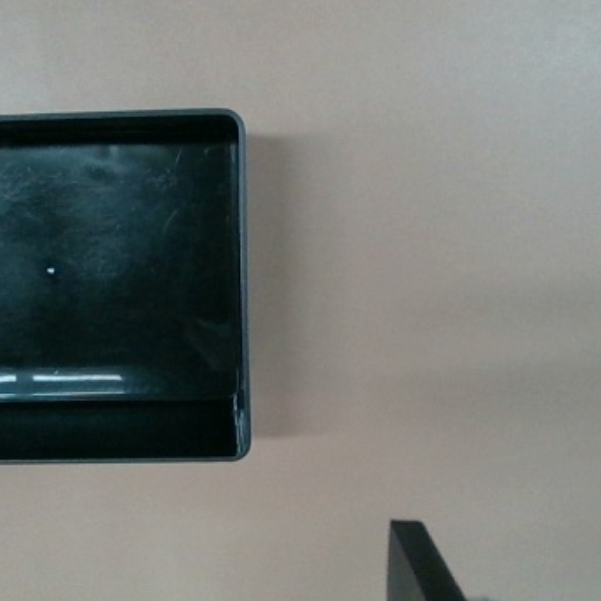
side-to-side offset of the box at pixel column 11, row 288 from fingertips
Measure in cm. Left 17.5 cm.
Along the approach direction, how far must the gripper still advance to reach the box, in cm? About 39.7 cm.
